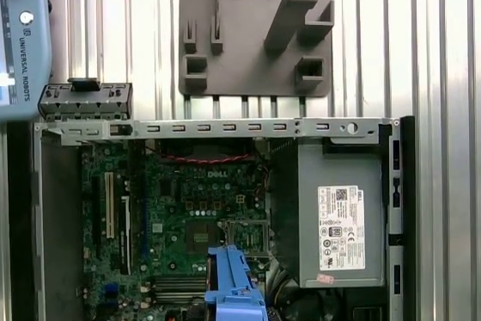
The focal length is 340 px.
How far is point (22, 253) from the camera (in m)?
0.296
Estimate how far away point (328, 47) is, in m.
0.462
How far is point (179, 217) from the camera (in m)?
0.452
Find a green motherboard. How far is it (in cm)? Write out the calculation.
Location: (156, 208)
Opposite edges: (83, 240), (269, 237)
Size in the image = √((269 - 83)² + (240 - 237)²) = 186 px
True size ≈ 24.4 cm
Distance from the camera = focal length × true size / size in the image = 340 × 24.4 / 186 = 44.6 cm
